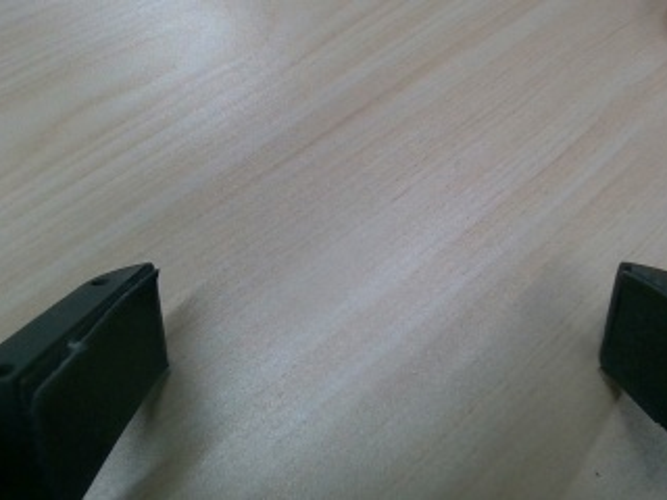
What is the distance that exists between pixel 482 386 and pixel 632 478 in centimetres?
3.5

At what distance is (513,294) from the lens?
112mm

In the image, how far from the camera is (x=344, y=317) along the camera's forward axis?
0.11 m

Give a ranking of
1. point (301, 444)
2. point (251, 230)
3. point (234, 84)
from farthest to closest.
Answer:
1. point (234, 84)
2. point (251, 230)
3. point (301, 444)

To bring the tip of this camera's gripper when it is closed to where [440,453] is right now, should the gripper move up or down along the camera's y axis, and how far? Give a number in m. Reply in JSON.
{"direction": "down", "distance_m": 0.037}

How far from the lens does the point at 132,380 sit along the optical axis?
77mm

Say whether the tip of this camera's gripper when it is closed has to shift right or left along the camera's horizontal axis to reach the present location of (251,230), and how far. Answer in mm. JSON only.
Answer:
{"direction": "left", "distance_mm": 33}

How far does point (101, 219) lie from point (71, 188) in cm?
1.4

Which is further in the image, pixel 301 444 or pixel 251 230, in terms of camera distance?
pixel 251 230

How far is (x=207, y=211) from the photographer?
120mm

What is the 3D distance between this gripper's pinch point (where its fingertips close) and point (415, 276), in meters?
0.009

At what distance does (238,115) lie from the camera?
13.3 cm

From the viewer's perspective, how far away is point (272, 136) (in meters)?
0.13

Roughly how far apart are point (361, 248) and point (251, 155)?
0.138 feet

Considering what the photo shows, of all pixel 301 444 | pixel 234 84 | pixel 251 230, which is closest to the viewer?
pixel 301 444

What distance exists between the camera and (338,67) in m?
0.14

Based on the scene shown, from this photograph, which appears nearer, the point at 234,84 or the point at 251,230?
the point at 251,230

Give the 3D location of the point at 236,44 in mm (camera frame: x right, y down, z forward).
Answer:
(-31, -67, 146)

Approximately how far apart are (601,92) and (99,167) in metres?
0.15

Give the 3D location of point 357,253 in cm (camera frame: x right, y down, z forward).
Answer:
(0.6, 0.1, 11.6)

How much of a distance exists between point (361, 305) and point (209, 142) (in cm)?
6.4

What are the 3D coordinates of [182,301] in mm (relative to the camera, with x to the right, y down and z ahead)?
(-37, 12, 110)

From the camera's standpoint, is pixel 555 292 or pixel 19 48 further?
pixel 19 48

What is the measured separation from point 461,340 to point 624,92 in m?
0.10

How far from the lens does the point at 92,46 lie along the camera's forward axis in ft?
0.47

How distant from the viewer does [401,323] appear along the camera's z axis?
108 mm

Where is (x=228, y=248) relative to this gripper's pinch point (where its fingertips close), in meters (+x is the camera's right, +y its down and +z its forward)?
(-0.038, -0.007, 0.003)
